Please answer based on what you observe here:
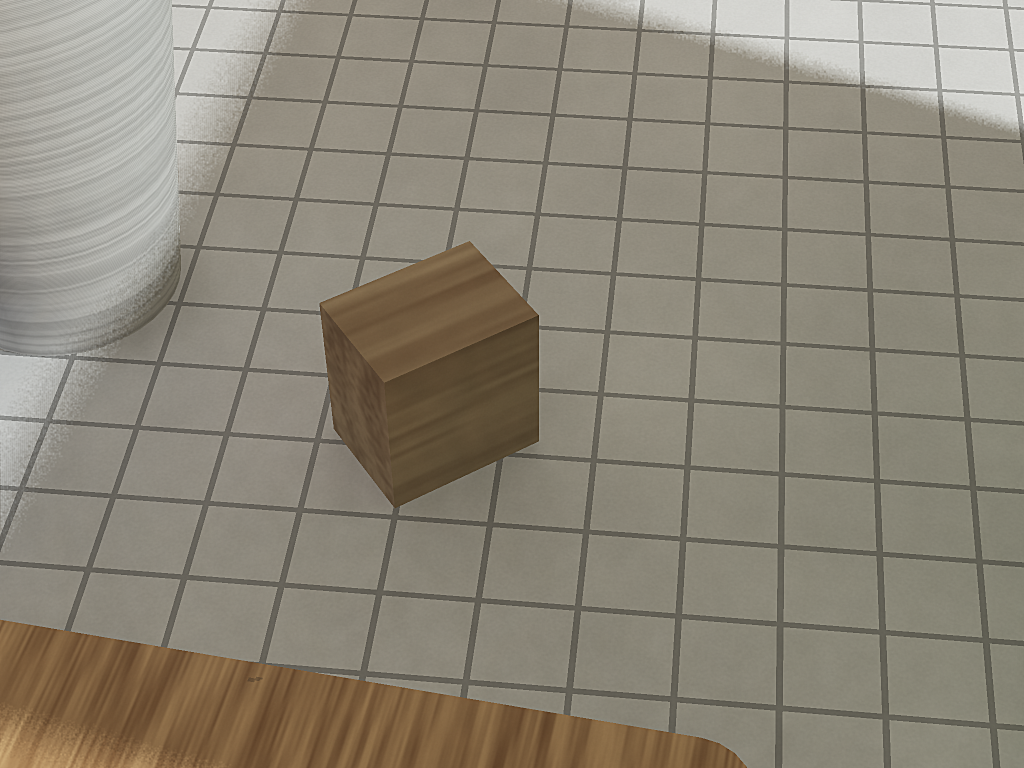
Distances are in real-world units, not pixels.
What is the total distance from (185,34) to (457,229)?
10.7 cm

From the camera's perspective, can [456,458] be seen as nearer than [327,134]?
Yes

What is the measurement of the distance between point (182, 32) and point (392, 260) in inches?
4.26

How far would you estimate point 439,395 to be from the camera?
362 millimetres

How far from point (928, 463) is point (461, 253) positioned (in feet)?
0.34

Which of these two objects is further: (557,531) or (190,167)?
(190,167)

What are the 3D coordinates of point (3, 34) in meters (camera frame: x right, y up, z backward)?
(-0.091, 0.063, -0.339)

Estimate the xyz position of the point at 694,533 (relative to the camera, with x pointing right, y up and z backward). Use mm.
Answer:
(36, -29, -370)

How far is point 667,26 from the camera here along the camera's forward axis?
492 millimetres

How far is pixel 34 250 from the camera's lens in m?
0.38

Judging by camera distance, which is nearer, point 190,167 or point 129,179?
point 129,179

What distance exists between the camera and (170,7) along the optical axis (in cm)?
37.6

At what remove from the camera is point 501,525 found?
0.37 meters

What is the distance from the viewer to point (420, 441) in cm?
36.7

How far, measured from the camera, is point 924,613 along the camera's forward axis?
0.36 m

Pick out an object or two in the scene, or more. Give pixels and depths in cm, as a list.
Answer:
- block (432, 372): 35.6 cm

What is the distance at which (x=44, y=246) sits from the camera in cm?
38.1
